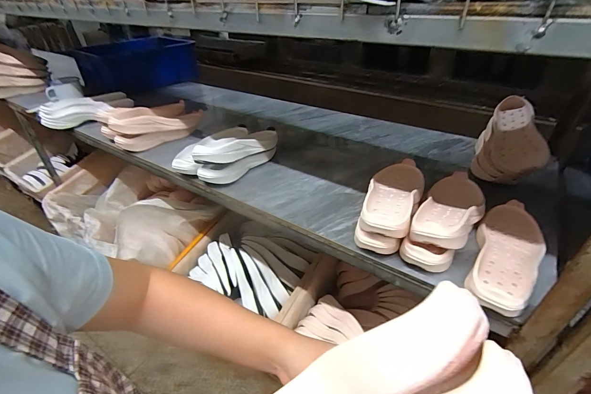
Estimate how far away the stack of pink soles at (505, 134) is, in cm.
73.6
